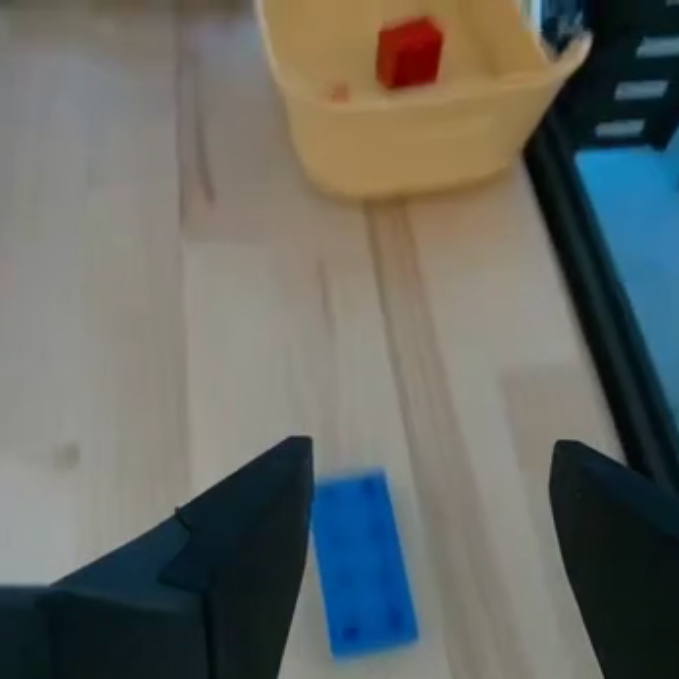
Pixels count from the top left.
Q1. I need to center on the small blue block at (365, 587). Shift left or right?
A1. left

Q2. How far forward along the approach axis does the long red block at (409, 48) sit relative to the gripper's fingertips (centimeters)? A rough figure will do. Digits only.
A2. 29

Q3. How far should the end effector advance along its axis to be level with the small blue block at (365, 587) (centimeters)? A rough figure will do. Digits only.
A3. 9

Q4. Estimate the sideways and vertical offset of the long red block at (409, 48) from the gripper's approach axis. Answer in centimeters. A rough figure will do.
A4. right: 1 / up: 10

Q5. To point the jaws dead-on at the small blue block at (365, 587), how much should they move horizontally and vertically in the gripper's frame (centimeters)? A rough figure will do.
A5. left: 1 / down: 10

